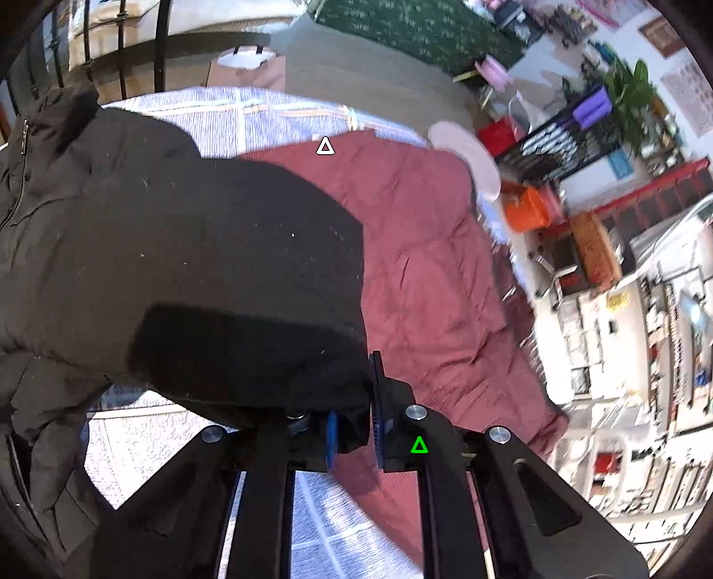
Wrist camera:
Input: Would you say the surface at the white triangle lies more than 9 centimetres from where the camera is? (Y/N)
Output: Y
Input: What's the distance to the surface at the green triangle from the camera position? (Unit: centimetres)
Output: around 6.5 centimetres
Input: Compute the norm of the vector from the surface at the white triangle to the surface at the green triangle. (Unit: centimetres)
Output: around 24.4 centimetres
